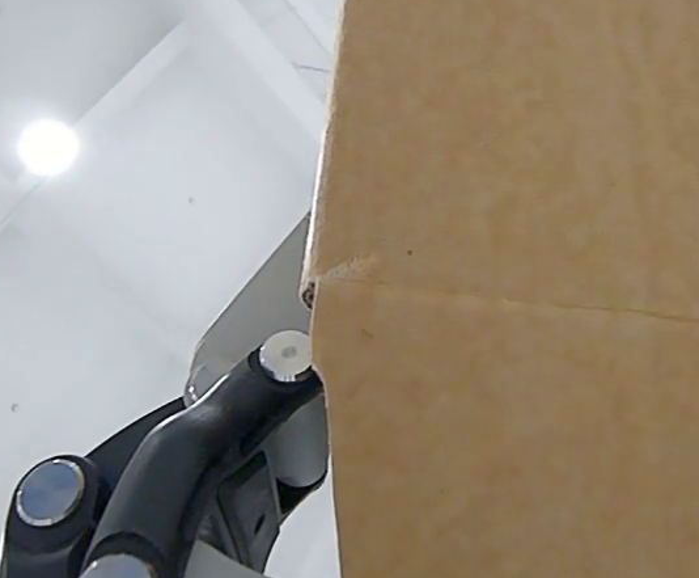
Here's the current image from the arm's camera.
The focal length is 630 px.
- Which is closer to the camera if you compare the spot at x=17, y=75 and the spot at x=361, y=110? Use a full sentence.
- Of the spot at x=17, y=75 and the spot at x=361, y=110, nearest the camera position is the spot at x=361, y=110.
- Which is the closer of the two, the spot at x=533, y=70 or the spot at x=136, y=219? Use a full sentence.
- Of the spot at x=136, y=219 and the spot at x=533, y=70, the one nearer the lens is the spot at x=533, y=70.
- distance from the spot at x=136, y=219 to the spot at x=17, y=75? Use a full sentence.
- distance from the spot at x=136, y=219 to the spot at x=17, y=75 is roughly 1.22 meters
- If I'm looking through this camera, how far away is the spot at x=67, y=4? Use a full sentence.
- The depth at the spot at x=67, y=4 is 3.99 meters.
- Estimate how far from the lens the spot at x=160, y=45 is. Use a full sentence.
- The camera is separated from the spot at x=160, y=45 by 4.23 meters.
